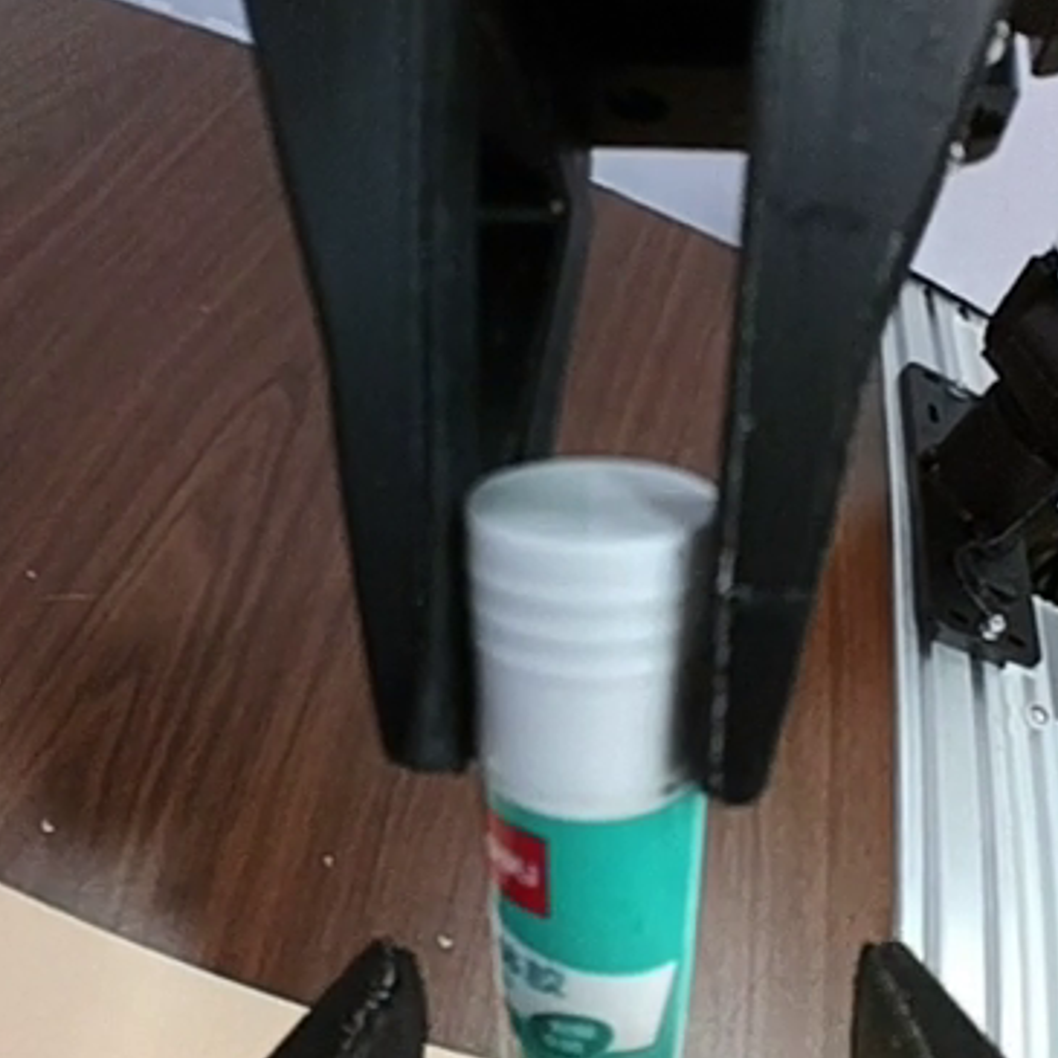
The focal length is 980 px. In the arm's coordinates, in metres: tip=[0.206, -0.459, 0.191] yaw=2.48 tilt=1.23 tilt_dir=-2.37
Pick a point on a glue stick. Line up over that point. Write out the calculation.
Glue stick: pixel (586, 549)
Going straight down, the gripper lands at: (639, 990)
Error right in the image ≈ -0.023 m
Error up in the image ≈ 0.014 m
Image right, in the arm's axes = (cos(yaw), sin(yaw)) = (cos(2.48), sin(2.48)) = (-0.789, 0.614)
Image up, in the arm's axes = (-sin(yaw), cos(yaw)) = (-0.614, -0.789)
Move = error right × image right + error up × image up = -0.023 × (-0.789, 0.614) + 0.014 × (-0.614, -0.789) = (0.010, -0.025) m
Target = tip + move = (0.206, -0.459) + (0.010, -0.025) = (0.216, -0.484) m
Length of the move = √(0.010² + (-0.025)²) = 0.027 m
Lined up before moving (within 0.02 m)? 0.027 ≥ 0.02, so no
